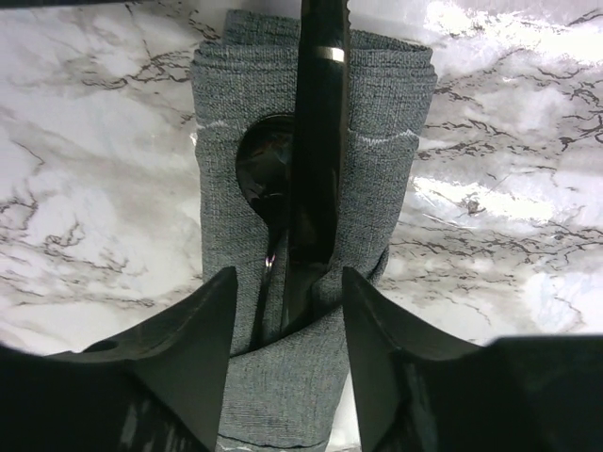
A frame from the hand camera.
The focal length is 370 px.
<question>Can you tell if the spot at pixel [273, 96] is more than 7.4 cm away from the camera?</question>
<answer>yep</answer>
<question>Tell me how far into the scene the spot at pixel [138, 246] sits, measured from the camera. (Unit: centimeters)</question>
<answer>Its depth is about 20.1 cm.</answer>
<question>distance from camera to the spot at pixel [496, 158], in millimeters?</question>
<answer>The spot at pixel [496, 158] sits about 153 mm away.</answer>
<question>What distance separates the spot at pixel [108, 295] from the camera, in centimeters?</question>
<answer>The spot at pixel [108, 295] sits about 22.2 cm away.</answer>
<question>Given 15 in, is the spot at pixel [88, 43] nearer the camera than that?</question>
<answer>yep</answer>
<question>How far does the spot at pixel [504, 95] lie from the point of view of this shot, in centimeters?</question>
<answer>14.1 cm from the camera.</answer>
